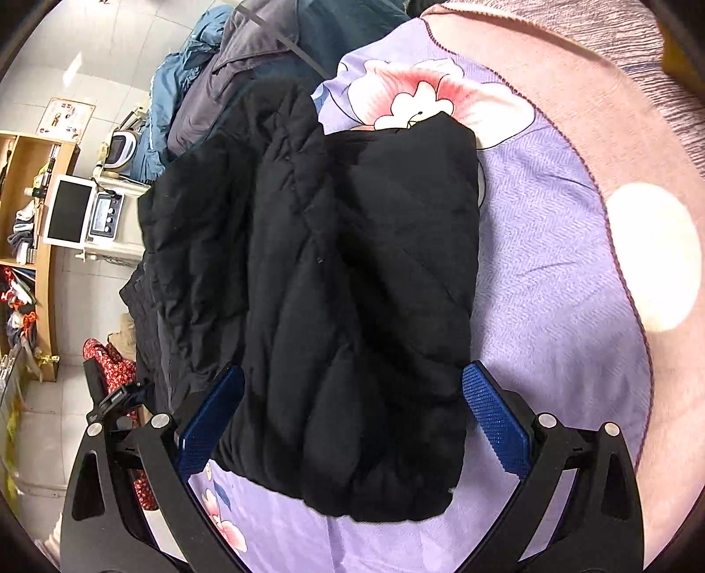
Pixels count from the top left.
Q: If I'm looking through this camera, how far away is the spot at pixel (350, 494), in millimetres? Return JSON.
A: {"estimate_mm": 92}
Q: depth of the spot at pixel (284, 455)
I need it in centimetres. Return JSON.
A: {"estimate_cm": 10.2}
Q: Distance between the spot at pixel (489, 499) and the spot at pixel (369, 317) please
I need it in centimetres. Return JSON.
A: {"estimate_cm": 13.1}
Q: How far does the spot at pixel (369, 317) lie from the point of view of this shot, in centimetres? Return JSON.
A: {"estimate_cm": 12.1}
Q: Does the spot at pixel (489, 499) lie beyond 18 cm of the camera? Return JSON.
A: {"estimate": false}
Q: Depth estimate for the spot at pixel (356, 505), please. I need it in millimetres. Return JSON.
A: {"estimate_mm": 93}
